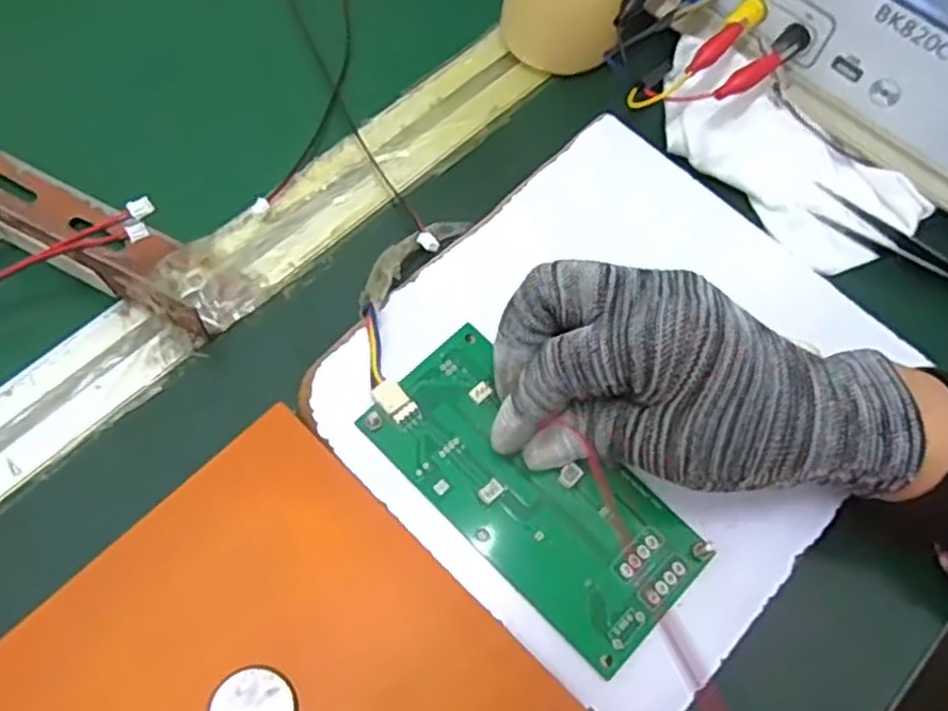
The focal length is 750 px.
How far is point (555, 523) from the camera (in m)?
0.287
